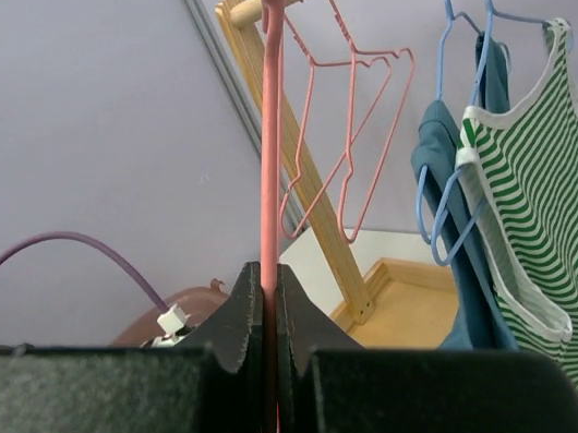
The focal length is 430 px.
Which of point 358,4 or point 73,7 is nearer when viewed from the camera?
point 358,4

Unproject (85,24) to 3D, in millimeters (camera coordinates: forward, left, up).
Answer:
(815, 397, 375)

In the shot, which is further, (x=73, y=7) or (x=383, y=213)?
(x=383, y=213)

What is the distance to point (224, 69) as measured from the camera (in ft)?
3.356

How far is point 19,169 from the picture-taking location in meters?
0.748

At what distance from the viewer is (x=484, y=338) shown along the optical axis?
0.369 meters

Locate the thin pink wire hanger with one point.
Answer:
(271, 116)

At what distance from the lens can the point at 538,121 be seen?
1.290 feet

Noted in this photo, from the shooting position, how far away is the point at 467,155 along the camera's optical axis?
0.299m

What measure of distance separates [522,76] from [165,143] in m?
0.694

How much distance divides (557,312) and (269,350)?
0.313 metres

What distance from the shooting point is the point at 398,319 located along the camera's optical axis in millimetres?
760

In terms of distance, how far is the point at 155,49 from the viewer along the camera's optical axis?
2.996 ft

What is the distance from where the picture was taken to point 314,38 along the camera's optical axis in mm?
835

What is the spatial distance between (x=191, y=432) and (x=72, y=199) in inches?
34.86

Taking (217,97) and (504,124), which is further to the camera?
(217,97)

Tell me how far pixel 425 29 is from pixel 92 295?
2.580 ft

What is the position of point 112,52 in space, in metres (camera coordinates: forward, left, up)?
(0.853, 0.359, 0.333)
